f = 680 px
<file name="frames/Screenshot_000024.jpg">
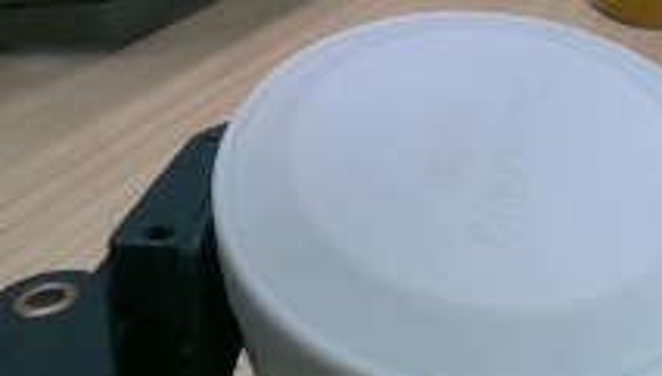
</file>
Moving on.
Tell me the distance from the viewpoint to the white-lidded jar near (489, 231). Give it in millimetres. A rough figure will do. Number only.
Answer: 69
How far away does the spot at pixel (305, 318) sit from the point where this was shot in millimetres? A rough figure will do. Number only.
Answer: 64
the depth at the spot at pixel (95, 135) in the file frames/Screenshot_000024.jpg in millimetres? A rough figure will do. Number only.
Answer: 291
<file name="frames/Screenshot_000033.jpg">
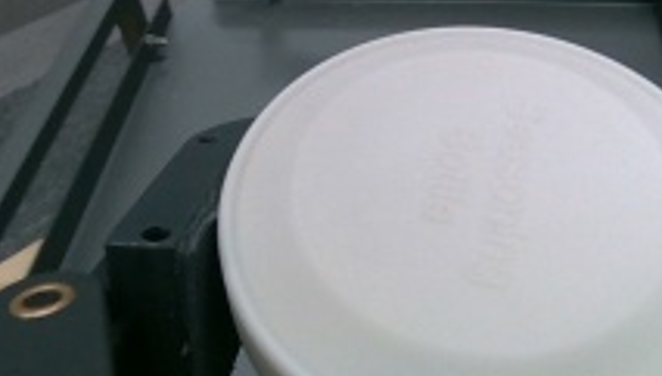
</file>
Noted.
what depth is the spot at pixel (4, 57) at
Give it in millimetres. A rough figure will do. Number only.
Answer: 1688
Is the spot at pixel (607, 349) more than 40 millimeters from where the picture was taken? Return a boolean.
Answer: True
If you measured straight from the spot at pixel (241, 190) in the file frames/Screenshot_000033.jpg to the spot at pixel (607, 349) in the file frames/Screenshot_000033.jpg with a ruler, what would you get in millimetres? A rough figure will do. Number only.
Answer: 42
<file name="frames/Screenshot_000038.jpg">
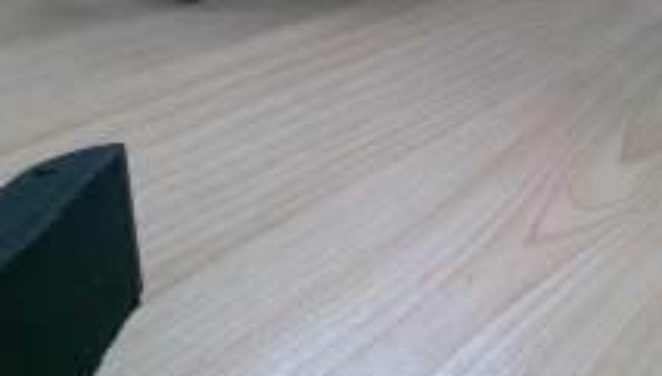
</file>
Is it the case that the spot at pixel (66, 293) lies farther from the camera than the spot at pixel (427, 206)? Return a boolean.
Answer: False
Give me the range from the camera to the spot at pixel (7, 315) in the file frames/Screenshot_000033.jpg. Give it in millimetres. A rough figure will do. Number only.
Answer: 70
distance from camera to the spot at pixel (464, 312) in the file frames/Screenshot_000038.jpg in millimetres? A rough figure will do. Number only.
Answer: 205
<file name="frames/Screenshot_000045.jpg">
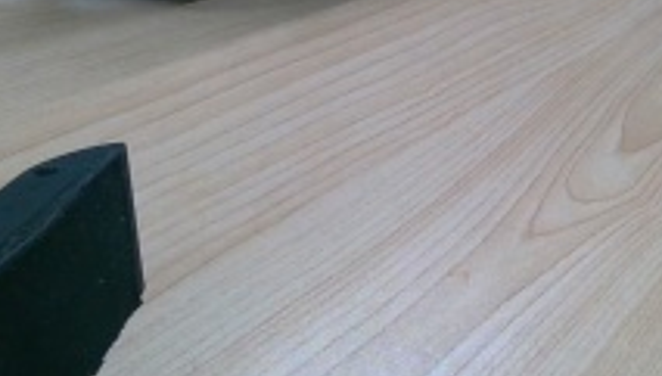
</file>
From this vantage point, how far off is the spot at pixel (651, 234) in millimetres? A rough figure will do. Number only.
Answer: 236
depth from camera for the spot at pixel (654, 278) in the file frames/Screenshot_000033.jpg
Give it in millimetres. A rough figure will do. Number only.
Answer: 68
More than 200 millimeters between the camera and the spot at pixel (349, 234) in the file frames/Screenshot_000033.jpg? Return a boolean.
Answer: False
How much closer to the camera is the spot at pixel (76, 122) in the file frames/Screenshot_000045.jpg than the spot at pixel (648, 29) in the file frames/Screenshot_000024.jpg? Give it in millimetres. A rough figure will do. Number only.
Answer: 91
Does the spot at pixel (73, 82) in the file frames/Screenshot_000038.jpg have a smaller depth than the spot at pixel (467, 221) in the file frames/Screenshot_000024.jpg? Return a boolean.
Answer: False
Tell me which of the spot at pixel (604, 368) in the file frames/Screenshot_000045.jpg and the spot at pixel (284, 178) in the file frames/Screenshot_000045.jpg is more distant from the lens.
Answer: spot at pixel (284, 178) in the file frames/Screenshot_000045.jpg
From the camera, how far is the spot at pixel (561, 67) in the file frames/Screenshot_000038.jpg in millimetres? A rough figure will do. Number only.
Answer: 324
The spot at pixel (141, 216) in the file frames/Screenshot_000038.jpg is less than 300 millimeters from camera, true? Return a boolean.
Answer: True
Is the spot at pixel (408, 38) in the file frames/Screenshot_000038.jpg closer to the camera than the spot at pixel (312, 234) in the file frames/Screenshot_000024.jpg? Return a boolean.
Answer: False
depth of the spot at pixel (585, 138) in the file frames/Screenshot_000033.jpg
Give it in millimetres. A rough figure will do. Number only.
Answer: 80
